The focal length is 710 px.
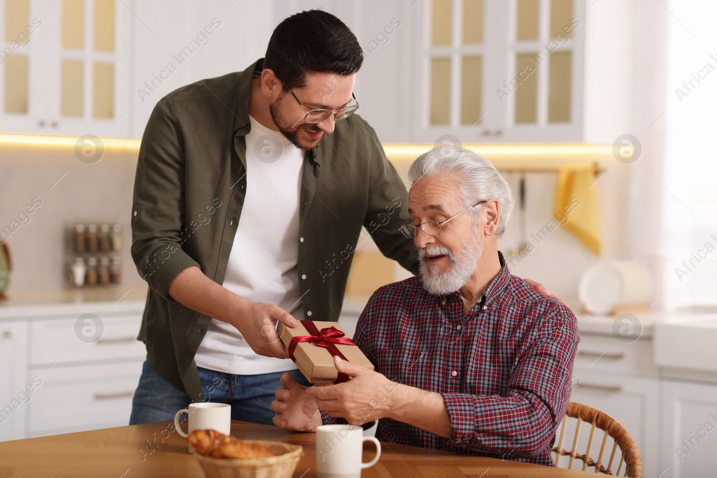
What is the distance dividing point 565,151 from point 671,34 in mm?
699

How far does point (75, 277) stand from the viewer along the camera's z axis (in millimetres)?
3682

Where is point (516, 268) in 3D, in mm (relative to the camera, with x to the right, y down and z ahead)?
(819, 153, 3660)

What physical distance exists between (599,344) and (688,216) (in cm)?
85

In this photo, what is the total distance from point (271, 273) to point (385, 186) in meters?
0.43

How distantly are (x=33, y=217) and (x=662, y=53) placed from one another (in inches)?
125

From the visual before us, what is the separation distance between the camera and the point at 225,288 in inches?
61.9

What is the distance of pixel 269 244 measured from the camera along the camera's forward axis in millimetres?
1819

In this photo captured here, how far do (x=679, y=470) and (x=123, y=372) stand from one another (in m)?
2.38

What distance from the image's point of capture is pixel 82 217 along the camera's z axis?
379 centimetres

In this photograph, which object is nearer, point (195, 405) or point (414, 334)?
point (195, 405)

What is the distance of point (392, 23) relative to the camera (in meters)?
3.54

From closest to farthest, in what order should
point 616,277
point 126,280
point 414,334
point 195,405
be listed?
point 195,405 → point 414,334 → point 616,277 → point 126,280

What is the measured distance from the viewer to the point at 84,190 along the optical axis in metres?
3.79

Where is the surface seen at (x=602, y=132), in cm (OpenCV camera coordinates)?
(111, -48, 323)

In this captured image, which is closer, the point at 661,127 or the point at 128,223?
the point at 661,127

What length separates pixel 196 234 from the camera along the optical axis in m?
1.73

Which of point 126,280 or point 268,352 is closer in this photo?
point 268,352

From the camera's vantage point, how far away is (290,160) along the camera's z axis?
6.04 feet

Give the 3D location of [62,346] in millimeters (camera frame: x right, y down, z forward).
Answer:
(-1280, 466, 3066)

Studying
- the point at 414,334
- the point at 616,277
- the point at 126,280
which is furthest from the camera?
the point at 126,280

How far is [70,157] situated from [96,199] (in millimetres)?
269

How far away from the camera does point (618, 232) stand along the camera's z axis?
11.2 feet
